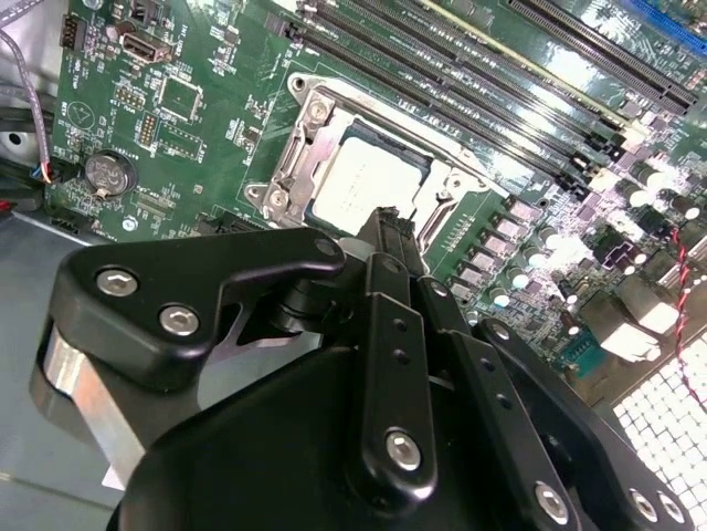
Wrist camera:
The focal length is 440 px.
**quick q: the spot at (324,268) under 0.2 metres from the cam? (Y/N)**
Y

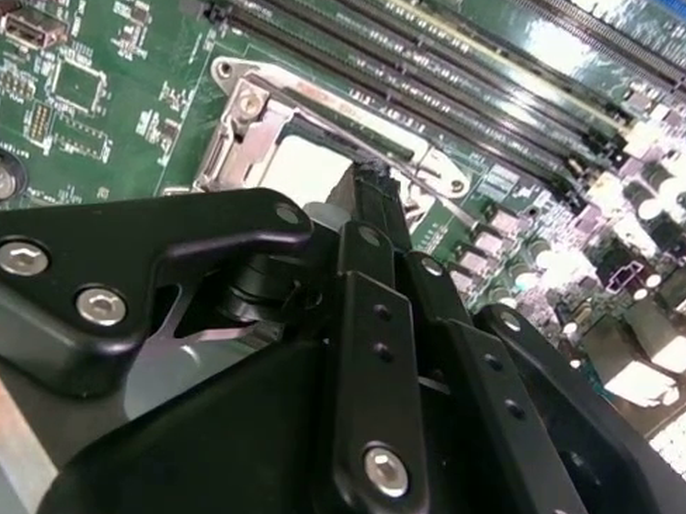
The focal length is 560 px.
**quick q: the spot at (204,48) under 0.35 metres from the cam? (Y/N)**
Y

